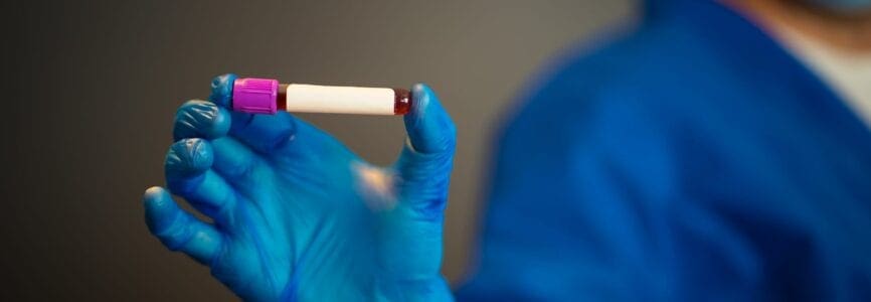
> What's the biggest dimension of the white label on tube at (x=340, y=99)? Round it. Say it as you would aloud.
Five centimetres.
> What's the depth to the blood sample tube at (x=317, y=98)? Round it. Say it as you would aloud.
Thirty-two centimetres.
> What's the minimum gripper opening that fits around the white label on tube at (x=340, y=99)? Round it. Say it as you would aloud.
One centimetre.
> I'm curious how long the blood sample tube at (x=317, y=98) is. Round it. Say it as you would aloud.
Eight centimetres.
> Not the pixel distance, the real one: how far is the white label on tube at (x=340, y=99) from the blood sample tube at (x=317, y=98)? Round it. Say it as you would aloud.
One centimetre.
